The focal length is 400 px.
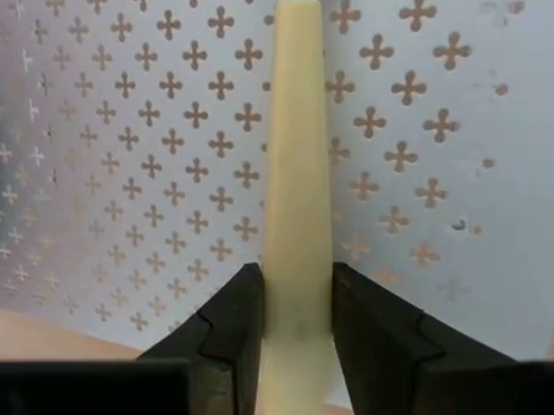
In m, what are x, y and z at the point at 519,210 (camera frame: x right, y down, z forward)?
(0.052, 0.001, 0.087)

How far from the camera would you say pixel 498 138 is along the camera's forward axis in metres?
0.084

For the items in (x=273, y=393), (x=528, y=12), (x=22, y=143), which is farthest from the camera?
(x=22, y=143)

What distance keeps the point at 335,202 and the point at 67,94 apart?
87 millimetres

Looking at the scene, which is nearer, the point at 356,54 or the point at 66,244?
the point at 356,54

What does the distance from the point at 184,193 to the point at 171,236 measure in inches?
0.55

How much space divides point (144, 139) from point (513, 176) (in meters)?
0.093

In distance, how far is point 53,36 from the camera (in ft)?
0.372

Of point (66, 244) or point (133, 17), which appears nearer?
point (133, 17)

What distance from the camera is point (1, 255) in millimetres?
140

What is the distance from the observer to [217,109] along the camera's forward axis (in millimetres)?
103

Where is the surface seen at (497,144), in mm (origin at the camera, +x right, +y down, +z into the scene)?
(46, -13, 85)

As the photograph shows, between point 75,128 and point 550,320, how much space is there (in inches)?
5.37

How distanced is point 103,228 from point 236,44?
0.232 feet

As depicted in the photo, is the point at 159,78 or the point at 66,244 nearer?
the point at 159,78

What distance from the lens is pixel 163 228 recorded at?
11.5 centimetres

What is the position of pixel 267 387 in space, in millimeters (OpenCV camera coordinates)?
(-3, 47, 102)

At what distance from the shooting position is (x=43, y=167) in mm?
125

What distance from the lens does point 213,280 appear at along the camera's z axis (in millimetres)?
115

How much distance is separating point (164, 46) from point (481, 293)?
10.0 cm

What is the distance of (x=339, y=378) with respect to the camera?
0.107 m

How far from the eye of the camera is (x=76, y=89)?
4.53 inches

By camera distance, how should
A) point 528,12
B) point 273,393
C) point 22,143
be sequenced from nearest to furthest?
point 528,12, point 273,393, point 22,143
